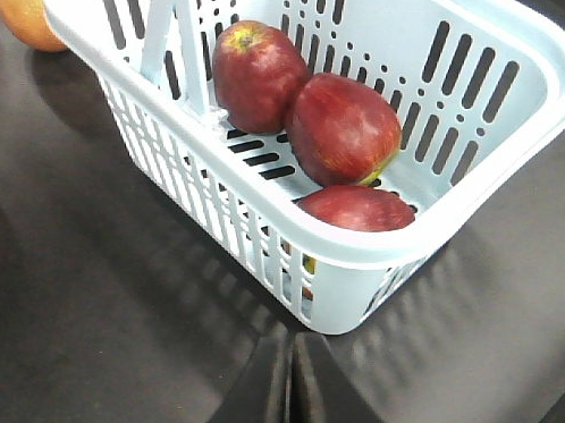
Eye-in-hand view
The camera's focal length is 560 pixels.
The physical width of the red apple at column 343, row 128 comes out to 78 mm.
